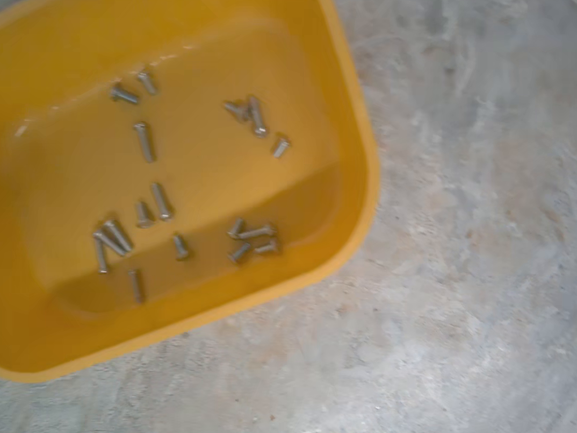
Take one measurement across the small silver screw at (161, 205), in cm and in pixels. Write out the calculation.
Real size ≈ 2.4 cm
Edges: (153, 183), (167, 220)
Size in the image = √((167 − 153)² + (220 − 183)²) = 40 px
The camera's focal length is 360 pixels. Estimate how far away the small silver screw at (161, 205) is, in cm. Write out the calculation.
Depth = focal length × real size ÷ size in the image = 360 × 2.4 ÷ 40 = 21.6 cm
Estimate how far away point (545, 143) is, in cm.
21.7
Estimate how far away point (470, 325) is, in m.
0.233
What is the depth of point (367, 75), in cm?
21.9
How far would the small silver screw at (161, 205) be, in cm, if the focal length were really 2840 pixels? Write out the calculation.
Depth = focal length × real size ÷ size in the image = 2840 × 2.4 ÷ 40 = 170.4 cm
